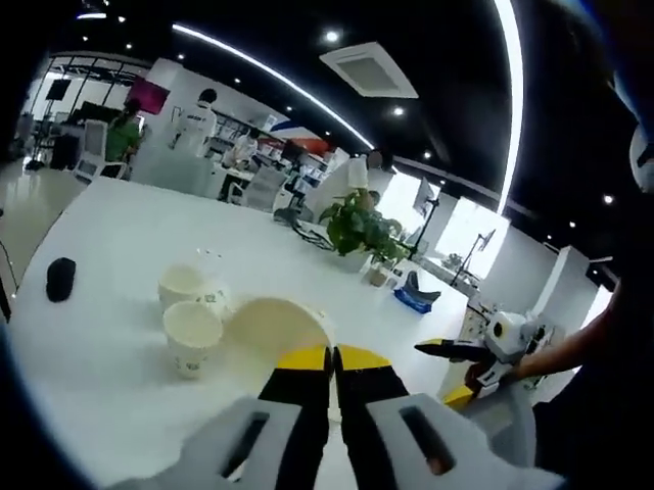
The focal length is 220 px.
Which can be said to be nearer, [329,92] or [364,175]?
[364,175]

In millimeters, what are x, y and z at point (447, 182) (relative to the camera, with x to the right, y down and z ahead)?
(3153, -1702, 5135)

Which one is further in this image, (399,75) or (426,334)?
(399,75)

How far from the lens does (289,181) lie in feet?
14.039

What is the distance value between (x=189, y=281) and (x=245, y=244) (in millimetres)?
442

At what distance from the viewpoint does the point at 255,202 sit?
237.1 cm

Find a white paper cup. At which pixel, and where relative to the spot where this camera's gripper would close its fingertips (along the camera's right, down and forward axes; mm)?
(193,341), offset (-144, 53, 55)

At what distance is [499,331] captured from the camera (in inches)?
9.37

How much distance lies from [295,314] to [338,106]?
4.841 m

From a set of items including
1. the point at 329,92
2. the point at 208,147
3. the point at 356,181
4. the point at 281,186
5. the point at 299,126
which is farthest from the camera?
the point at 299,126

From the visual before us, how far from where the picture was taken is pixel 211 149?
3942mm

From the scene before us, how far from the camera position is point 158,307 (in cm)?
26.7

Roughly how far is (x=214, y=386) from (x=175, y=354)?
73 millimetres

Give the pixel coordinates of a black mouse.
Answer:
[59,278]

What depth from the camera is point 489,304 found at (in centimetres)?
388.9

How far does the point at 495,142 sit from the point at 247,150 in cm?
436.8

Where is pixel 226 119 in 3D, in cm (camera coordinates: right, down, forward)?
(-237.2, -281.7, 388.2)

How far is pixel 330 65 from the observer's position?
1.987 meters

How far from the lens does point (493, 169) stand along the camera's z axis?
327.9 centimetres
